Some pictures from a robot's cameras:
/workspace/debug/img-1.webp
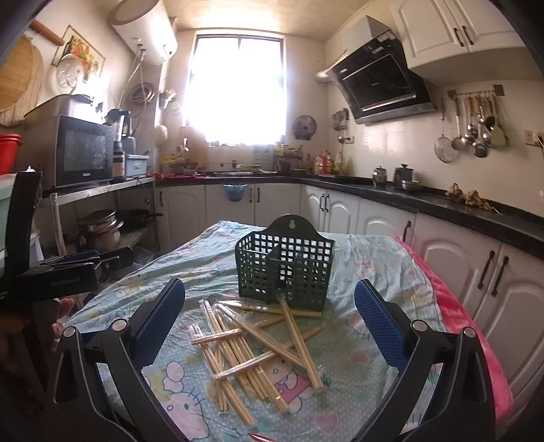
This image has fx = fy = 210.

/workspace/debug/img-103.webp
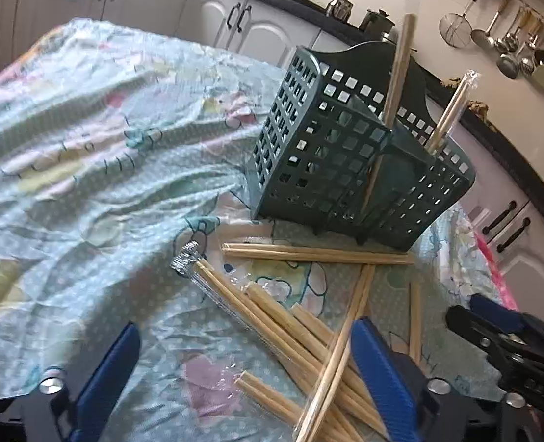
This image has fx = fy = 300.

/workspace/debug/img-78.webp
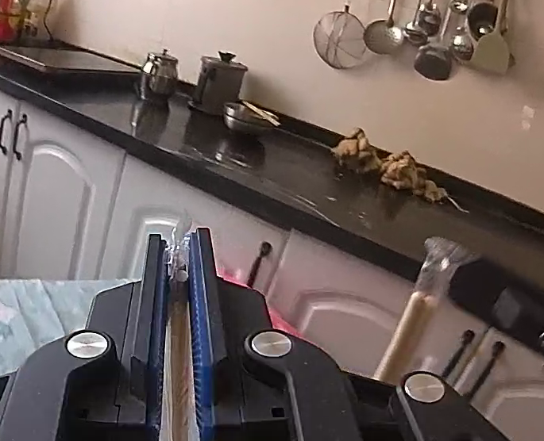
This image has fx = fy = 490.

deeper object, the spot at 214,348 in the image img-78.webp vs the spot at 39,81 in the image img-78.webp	The spot at 39,81 in the image img-78.webp.
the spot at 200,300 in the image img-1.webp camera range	1.2 feet.
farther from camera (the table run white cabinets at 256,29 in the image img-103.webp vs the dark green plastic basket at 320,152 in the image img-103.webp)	The table run white cabinets.
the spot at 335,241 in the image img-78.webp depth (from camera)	2.7 feet.
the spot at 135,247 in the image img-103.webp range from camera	0.5 feet.
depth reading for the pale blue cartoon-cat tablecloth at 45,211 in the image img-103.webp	0.5 feet.
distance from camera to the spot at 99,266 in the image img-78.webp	3.6 feet.
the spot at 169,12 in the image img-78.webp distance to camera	4.9 feet.
